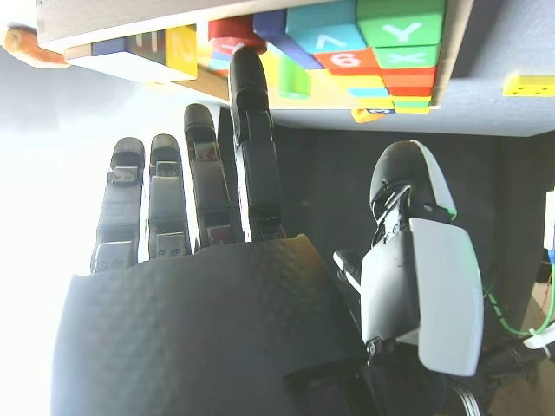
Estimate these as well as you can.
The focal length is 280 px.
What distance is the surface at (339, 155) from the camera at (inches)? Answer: It's 30.4 in away.
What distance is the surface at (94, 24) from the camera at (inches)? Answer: It's 5.6 in away.
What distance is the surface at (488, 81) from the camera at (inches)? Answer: It's 10.5 in away.
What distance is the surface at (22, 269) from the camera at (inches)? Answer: It's 15.5 in away.
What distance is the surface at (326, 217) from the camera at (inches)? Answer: It's 32.0 in away.
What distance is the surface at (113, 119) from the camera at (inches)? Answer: It's 16.9 in away.
